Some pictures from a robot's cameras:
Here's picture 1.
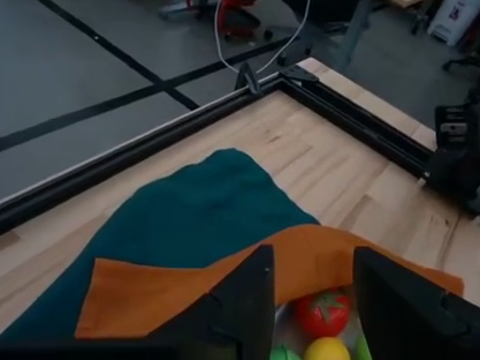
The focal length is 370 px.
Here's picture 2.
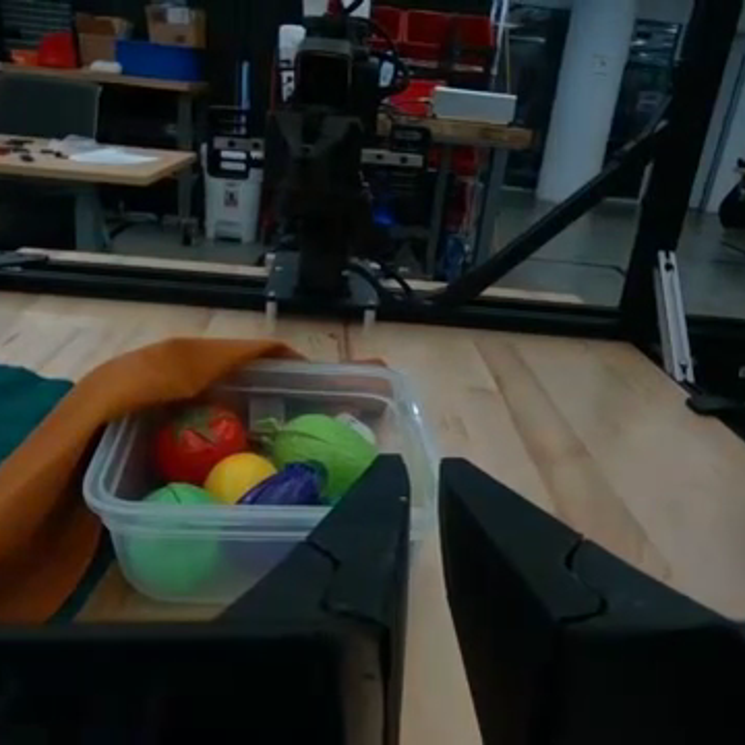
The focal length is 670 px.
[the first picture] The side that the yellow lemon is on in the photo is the right.
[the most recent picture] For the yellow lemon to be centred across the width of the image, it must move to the right.
